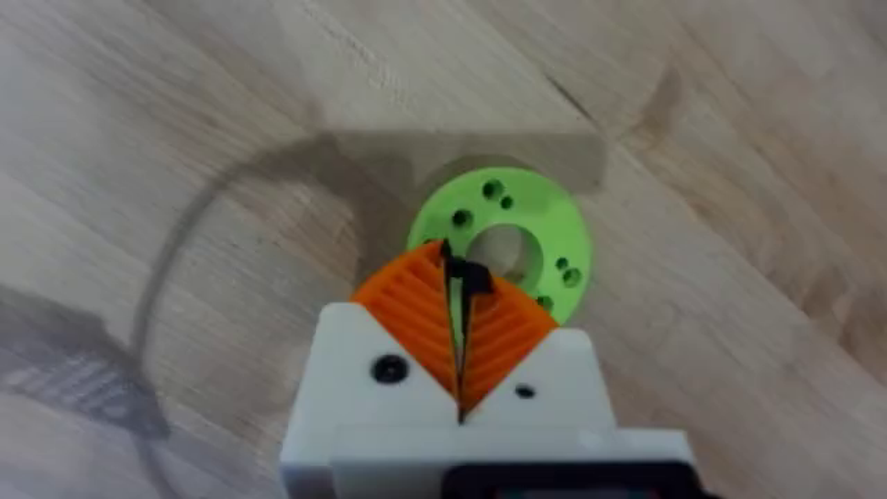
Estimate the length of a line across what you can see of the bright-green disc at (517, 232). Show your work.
Real size ≈ 8.2 cm
Edges: (436, 192), (591, 269)
Apparent size = √((591 - 436)² + (269 - 192)²) = 173 px
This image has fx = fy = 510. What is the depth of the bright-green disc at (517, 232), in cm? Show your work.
Distance from the camera = focal length · real size / apparent size = 510 · 8.2 / 173 = 24.2 cm
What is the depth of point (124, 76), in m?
0.210
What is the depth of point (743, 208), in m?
0.272
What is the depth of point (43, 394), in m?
0.223
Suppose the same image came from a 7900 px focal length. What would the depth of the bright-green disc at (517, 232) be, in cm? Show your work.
Distance from the camera = focal length · real size / apparent size = 7900 · 8.2 / 173 = 374.5 cm
